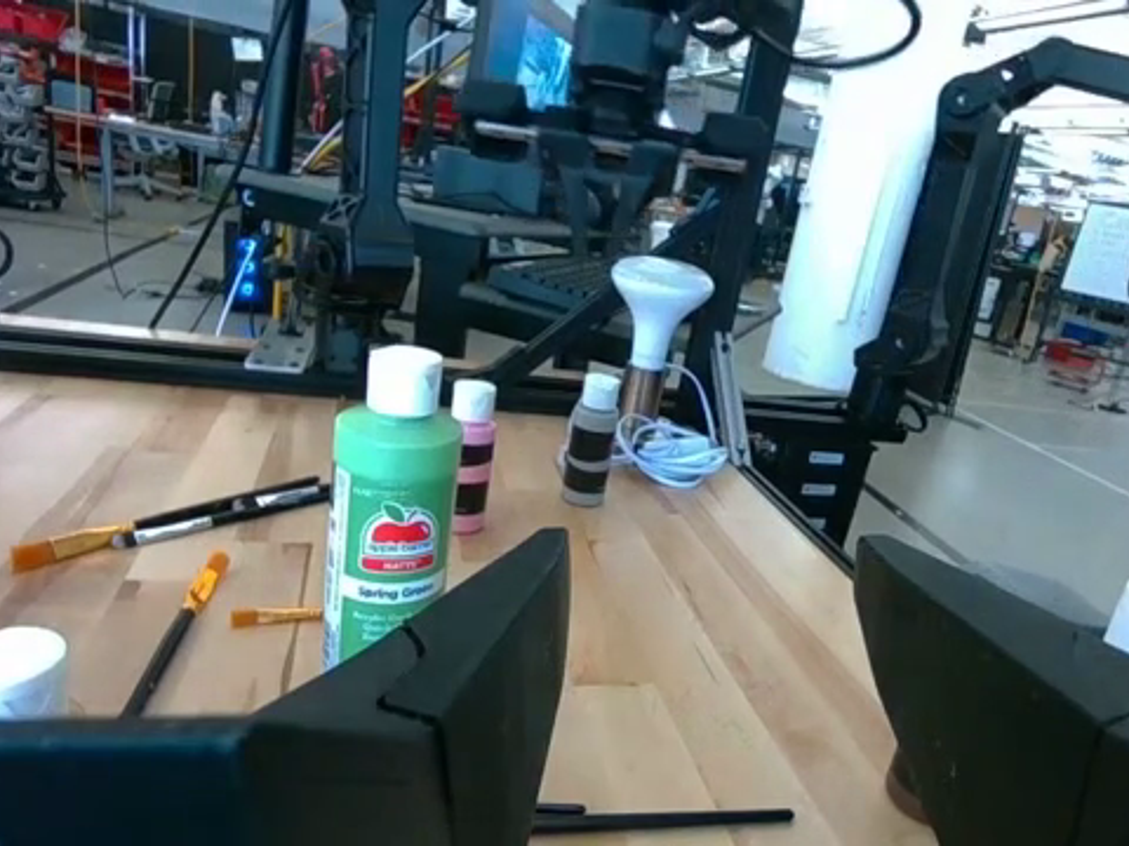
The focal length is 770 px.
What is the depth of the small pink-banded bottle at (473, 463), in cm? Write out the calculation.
Real size ≈ 10.1 cm
Edges: (473, 381), (473, 532)
Size in the image = 532 - 381 = 151 px
Distance from the camera = focal length × real size / size in the image = 770 × 10.1 / 151 = 51.5 cm
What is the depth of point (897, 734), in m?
0.09
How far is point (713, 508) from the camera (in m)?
0.60
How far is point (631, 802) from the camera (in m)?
0.32
